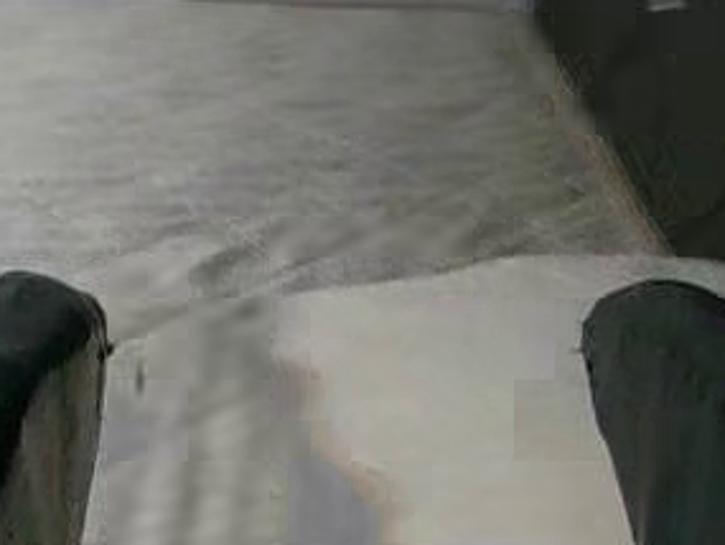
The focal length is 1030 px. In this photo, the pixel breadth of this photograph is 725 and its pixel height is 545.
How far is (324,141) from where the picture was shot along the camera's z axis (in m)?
0.975

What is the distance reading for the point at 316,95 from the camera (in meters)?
1.061

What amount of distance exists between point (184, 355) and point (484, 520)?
0.348 m

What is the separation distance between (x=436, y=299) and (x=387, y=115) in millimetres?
504

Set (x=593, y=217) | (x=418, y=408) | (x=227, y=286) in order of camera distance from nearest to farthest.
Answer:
(x=418, y=408), (x=227, y=286), (x=593, y=217)

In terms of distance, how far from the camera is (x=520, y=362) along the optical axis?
1.556ft

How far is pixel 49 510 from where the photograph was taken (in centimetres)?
8.3

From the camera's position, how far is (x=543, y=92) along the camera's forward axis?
3.640 ft

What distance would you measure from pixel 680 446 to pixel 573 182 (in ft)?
2.903

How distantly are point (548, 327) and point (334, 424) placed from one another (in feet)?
0.362

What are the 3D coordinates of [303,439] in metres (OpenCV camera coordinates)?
(-0.029, 0.082, 0.513)

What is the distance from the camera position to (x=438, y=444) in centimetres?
44.6

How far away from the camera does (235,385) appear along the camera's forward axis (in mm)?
679

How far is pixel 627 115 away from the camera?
95.4 centimetres

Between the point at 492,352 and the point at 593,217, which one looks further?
the point at 593,217

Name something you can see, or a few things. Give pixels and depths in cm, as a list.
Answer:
- pillow (446, 538): 39.7 cm

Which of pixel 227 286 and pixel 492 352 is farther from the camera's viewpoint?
pixel 227 286

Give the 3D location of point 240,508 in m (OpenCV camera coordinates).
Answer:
(-0.070, 0.133, 0.590)
